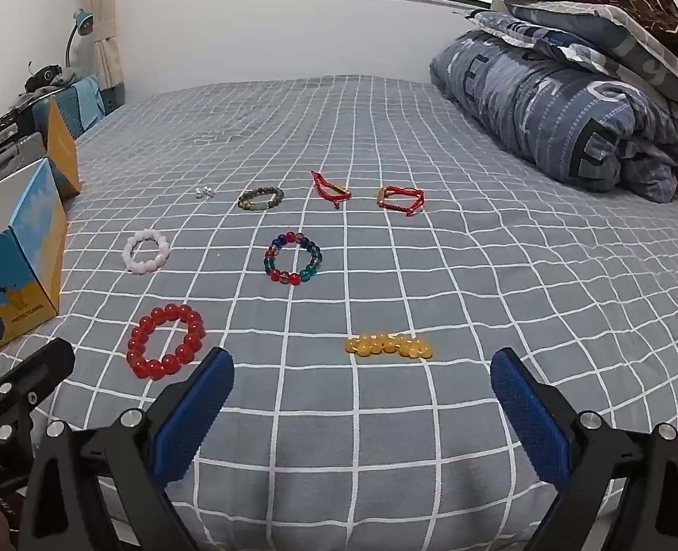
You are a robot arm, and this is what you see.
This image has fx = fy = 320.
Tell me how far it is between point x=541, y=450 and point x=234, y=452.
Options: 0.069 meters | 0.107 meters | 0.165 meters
0.165 meters

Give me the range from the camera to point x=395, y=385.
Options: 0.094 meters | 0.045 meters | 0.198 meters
0.198 meters

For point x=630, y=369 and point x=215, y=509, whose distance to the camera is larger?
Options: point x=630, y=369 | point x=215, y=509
point x=630, y=369

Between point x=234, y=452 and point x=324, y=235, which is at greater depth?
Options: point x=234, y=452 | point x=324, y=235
point x=324, y=235

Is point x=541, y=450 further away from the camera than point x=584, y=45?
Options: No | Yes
No

